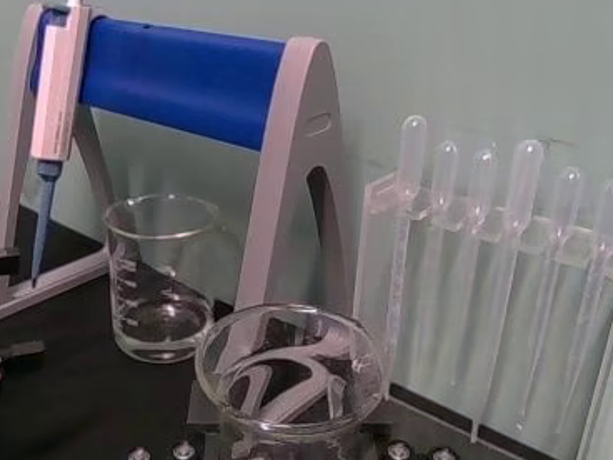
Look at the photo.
Along the camera's viewing axis, the spot at pixel (74, 7) is 46.5 centimetres out.
The range from the camera to the spot at pixel (482, 320) is 46.6 centimetres.
Straight-line distance, the spot at pixel (49, 299) to the spot at pixel (325, 195): 31.7 centimetres.
The Euclidean distance from the spot at pixel (482, 320) to the spot at pixel (257, 294) measures 16.4 centimetres.
